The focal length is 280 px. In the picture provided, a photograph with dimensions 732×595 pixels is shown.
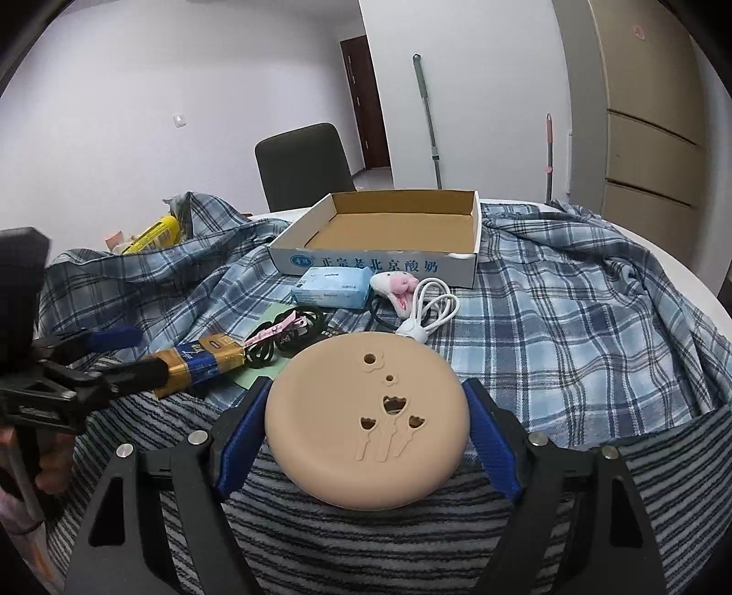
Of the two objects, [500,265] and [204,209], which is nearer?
[500,265]

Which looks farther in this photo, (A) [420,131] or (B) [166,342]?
(A) [420,131]

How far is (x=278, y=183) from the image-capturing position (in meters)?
1.051

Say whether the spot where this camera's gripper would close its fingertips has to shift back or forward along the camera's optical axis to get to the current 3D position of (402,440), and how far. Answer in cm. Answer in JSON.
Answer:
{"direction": "back", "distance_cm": 4.4}

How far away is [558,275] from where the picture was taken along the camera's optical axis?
0.257 meters

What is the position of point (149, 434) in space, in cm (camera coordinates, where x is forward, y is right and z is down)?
(14.2, -15.4, 9.2)

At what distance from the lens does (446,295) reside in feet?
0.769

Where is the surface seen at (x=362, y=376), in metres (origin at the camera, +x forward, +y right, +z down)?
(0.109, -0.001, 0.027)

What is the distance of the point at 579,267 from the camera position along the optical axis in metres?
0.255

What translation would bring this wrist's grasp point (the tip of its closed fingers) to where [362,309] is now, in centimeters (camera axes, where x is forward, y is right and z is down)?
(13.7, -0.3, -3.4)

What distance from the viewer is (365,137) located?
3638mm

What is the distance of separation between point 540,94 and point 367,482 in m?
1.508

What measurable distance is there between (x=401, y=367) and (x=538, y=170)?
57.23 inches

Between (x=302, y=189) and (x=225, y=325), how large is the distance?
0.949m

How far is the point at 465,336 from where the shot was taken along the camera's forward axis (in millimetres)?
222

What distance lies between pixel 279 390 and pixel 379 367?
0.041 meters

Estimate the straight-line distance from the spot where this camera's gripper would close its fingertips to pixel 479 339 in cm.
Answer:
12.7

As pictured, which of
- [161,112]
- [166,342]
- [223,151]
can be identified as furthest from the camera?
[223,151]

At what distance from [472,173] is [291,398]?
4.766ft

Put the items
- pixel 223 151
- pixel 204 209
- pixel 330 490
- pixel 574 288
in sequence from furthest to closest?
1. pixel 223 151
2. pixel 204 209
3. pixel 574 288
4. pixel 330 490

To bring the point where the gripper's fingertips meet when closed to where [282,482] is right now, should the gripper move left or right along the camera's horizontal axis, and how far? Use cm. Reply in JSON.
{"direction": "left", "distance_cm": 4.6}

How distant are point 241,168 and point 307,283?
219.1 cm

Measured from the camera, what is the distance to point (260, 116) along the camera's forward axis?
6.390ft

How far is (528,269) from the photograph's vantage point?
277 millimetres

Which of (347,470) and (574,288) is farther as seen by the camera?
(574,288)

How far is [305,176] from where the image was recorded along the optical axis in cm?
104.7

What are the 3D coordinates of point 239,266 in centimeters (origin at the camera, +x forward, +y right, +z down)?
(35.6, -17.0, -5.5)
